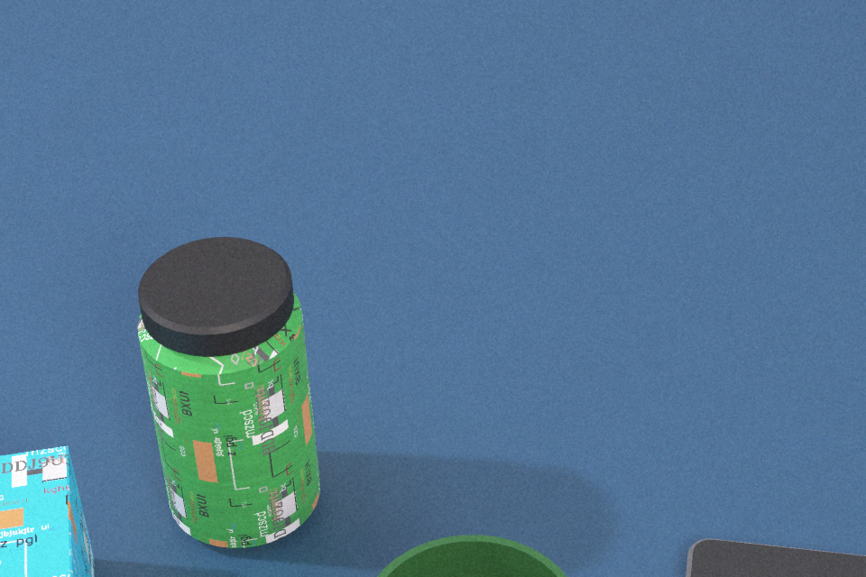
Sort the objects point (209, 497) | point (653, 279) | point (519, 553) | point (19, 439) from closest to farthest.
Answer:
point (519, 553)
point (209, 497)
point (19, 439)
point (653, 279)

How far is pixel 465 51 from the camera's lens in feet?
3.428

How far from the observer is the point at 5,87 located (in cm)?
103.1

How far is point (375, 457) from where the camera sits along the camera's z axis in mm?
782

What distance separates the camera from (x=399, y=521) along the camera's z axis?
29.58 inches

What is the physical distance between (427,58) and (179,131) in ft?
0.514

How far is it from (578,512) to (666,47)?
384 millimetres

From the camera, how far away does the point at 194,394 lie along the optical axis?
0.680m

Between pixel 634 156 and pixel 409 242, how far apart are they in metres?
0.142

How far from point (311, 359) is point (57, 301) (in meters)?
0.139

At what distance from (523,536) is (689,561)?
0.234 ft

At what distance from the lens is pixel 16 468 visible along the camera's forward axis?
68.8 cm

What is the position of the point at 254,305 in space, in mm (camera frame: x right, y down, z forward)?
(-68, 6, 673)

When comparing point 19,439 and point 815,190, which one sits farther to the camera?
point 815,190

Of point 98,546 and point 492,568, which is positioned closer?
point 492,568

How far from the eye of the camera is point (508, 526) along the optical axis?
0.747 meters

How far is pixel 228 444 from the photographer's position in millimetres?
696

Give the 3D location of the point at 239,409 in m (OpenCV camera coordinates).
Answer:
(-0.076, 0.048, 0.685)

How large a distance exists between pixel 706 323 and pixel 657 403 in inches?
2.48

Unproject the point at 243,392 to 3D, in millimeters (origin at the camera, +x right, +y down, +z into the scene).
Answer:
(-74, 41, 681)

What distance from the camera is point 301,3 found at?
3.595 feet

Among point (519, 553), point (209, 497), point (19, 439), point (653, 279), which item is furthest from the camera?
point (653, 279)

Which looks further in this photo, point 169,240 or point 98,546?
point 169,240
